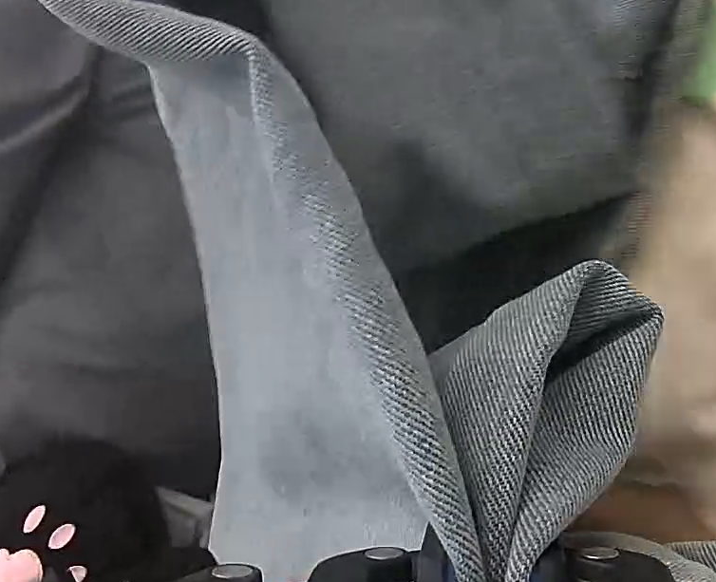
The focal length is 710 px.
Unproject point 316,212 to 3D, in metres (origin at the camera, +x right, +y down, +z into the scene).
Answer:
(-0.007, -0.013, 0.117)

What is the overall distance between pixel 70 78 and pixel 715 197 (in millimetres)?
397

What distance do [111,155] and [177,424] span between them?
188 mm

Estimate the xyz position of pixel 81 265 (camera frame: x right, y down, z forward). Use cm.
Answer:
(-18.7, -2.0, 44.9)

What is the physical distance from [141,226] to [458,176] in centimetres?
29.3

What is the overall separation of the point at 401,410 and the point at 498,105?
120 mm

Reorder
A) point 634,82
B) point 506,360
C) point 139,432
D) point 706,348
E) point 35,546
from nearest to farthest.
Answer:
point 506,360, point 706,348, point 634,82, point 35,546, point 139,432

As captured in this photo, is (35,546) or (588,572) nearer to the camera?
(588,572)

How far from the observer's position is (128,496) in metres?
0.448

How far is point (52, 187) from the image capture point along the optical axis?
1.480ft

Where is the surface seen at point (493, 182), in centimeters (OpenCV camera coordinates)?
(3.9, -3.2, 20.3)

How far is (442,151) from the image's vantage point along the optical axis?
0.672ft

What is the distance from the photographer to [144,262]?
1.465ft

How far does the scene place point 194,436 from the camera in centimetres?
48.9

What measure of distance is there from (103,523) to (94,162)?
0.231 m

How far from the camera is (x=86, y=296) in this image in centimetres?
45.0

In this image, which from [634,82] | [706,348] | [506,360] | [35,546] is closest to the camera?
[506,360]

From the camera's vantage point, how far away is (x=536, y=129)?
0.198 m

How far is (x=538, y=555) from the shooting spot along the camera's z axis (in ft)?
0.320

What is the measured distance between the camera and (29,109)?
42.1cm

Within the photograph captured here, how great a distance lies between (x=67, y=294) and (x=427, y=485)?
404 millimetres

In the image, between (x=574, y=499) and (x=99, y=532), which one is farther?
(x=99, y=532)

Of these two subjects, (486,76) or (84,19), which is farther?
(486,76)
